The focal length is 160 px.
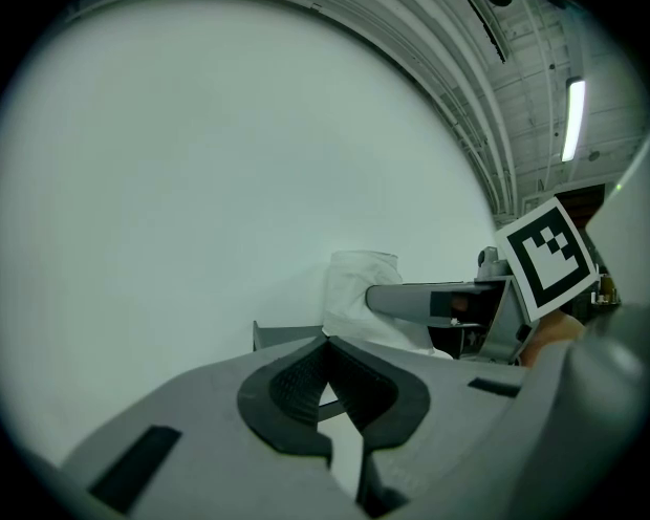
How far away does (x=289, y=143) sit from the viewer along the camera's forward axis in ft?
0.681

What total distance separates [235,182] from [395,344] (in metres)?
0.255

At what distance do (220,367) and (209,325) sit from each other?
4.92 inches

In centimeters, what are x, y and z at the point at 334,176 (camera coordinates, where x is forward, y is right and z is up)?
(24.5, 1.7, 13.9)

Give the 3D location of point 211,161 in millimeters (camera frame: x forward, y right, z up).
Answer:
(154, -142, 123)

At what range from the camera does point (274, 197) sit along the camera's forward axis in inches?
7.64

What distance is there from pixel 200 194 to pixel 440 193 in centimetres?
68.7

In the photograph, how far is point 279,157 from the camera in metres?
0.199

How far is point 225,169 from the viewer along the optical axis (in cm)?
16.4

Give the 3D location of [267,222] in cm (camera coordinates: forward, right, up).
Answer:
(18.8, -7.1, 4.7)

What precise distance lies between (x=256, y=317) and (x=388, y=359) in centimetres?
15.7

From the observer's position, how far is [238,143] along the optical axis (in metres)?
0.171

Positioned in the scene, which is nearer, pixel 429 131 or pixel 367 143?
pixel 367 143

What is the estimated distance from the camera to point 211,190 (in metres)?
0.156

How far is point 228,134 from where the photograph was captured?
0.163m

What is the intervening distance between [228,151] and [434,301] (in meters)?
0.279

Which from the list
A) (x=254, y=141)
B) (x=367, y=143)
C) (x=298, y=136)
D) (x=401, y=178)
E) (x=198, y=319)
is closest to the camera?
(x=198, y=319)

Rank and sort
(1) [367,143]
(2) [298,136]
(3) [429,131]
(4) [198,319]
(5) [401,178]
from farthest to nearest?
(3) [429,131] > (5) [401,178] > (1) [367,143] > (2) [298,136] > (4) [198,319]

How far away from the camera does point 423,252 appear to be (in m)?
0.369

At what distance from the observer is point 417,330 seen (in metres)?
0.141

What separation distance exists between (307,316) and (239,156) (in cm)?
23.3

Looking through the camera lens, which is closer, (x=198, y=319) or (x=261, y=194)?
(x=198, y=319)
